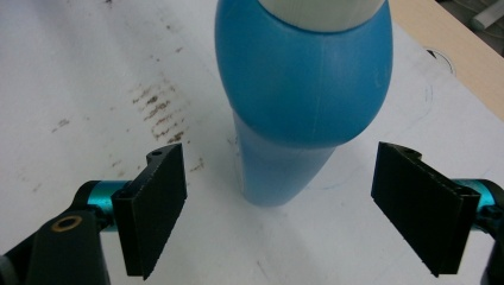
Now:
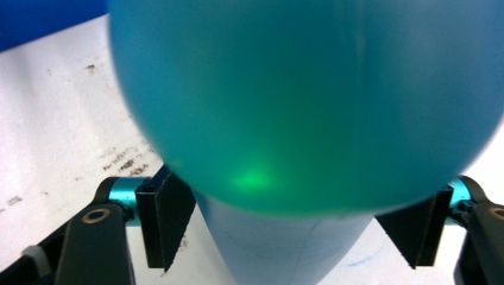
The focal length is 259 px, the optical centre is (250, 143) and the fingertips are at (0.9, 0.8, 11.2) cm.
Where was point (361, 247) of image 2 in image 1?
[333, 177]
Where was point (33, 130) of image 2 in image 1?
[66, 62]
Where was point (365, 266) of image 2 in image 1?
[334, 190]
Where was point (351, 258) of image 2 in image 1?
[325, 183]
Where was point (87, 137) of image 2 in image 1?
[115, 72]
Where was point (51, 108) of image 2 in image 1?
[78, 42]
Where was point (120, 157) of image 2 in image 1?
[146, 92]
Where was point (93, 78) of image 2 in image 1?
[112, 14]
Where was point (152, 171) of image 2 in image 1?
[173, 107]
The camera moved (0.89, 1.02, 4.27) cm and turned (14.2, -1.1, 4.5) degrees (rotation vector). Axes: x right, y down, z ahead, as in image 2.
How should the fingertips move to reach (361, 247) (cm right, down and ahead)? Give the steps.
Match in image 1: (333, 177)
Lens distortion: small
With the camera's turn undone = (333, 177) rotated by (-14.2, 1.1, -4.5) degrees = (349, 239)
Disparity in x = 349 − 361 = -12 px
Pixels from centre = 349 − 250 = 99 px
Depth = (focal length × move right − pixels from centre × move ahead) / disparity = (259 × 0.89 − 99 × 4.27) / (-12) = (230.51 − 422.73) / (-12) = -192.22 / (-12) = 16.0 cm
Right of the camera = (x − centre x) × depth / focal length = (361 − 250) × 16.0 / 259 = 6.9 cm
Down from the camera = (y − centre y) × depth / focal length = (247 − 143) × 16.0 / 259 = 6.4 cm
From the fingertips = (right, down, depth) − fingertips = (6.9, 6.4, 16.0) − (0.9, 0.8, 11.2) = (6.0, 5.6, 4.8) cm
Between the fingers? no
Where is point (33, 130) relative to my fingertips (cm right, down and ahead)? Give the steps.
Match in image 1: (66, 62)
Lens distortion: small
With the camera's turn undone = (66, 62) rotated by (-14.2, 1.1, -4.5) degrees = (77, 143)
Disparity in x = 77 − 33 = 44 px
Pixels from centre = 77 − 250 = -173 px
Depth = (focal length × move right − pixels from centre × move ahead) / disparity = (259 × 0.89 − (-173) × 4.27) / 44 = (230.51 − (-738.71)) / 44 = 969.22 / 44 = 22.0 cm
Right of the camera ≈ -18.7 cm
Down from the camera ≈ -1.1 cm
From the fingertips = (right, down, depth) − fingertips = (-18.7, -1.1, 22.0) − (0.9, 0.8, 11.2) = (-19.6, -1.9, 10.8) cm
Between the fingers? no
